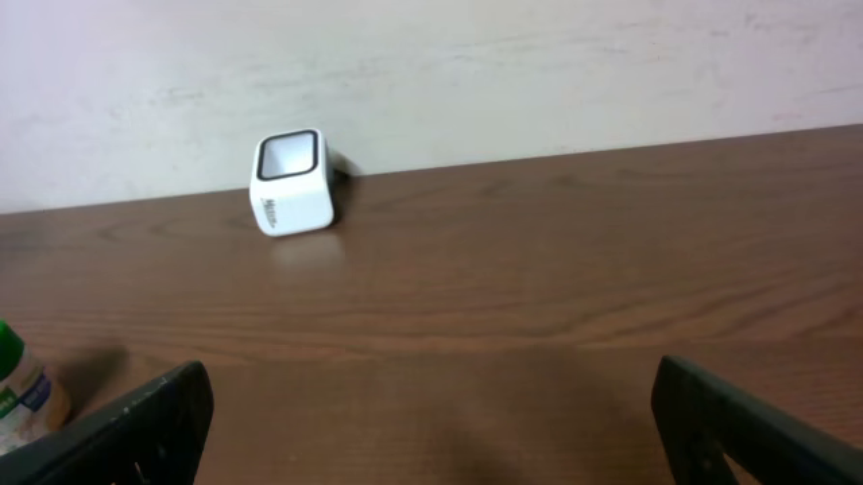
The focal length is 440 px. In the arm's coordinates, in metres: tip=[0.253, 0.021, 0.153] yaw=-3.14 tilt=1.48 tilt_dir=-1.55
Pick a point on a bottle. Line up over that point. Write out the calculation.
Bottle: pixel (34, 398)
Where the gripper would land: below the image
Gap right in the image ≈ -0.305 m
Gap up in the image ≈ 0.142 m
Image right, in the arm's axes = (cos(yaw), sin(yaw)) = (cos(-3.14), sin(-3.14)) = (-1.000, -0.002)
Image up, in the arm's axes = (-sin(yaw), cos(yaw)) = (0.002, -1.000)
Move = gap right * image right + gap up * image up = -0.305 * (-1.000, -0.002) + 0.142 * (0.002, -1.000) = (0.305, -0.141) m
Target = tip + move = (0.253, 0.021) + (0.305, -0.141) = (0.558, -0.120) m
Length of the move = sqrt(0.305^2 + (-0.141)^2) = 0.336 m
Lined up already (within 0.02 m)? 0.336 >= 0.02, so no
